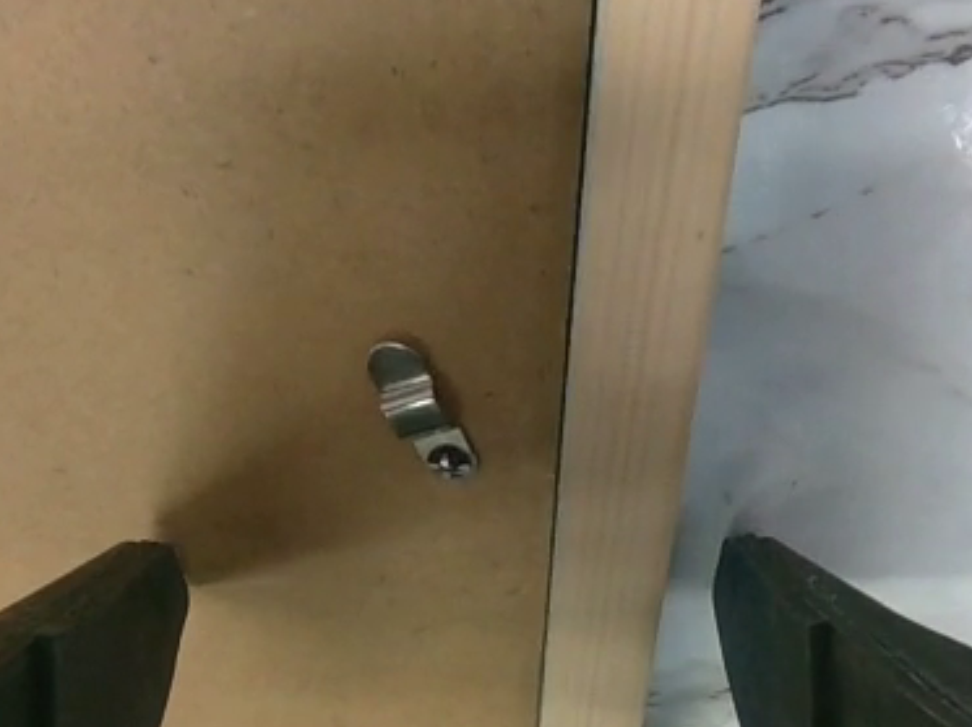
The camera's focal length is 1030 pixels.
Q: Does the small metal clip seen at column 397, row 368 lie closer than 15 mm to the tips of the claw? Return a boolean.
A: false
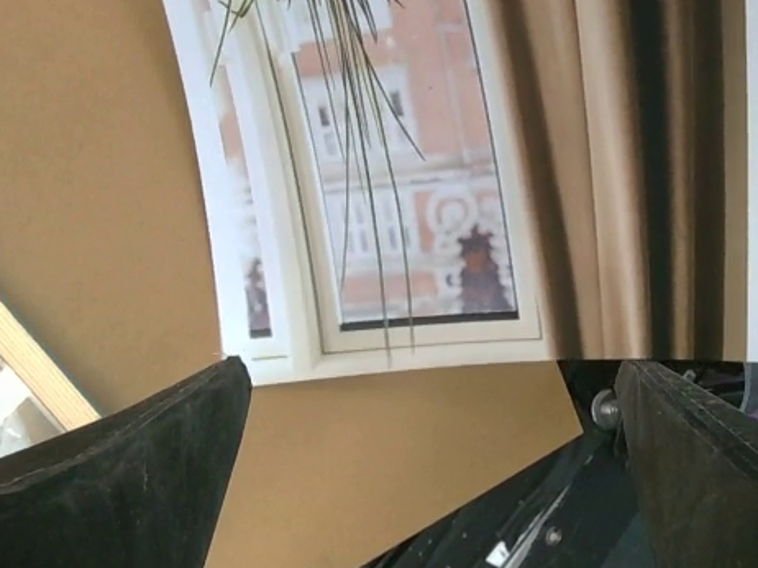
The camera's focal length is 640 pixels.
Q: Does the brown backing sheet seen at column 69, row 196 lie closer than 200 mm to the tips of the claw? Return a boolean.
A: false
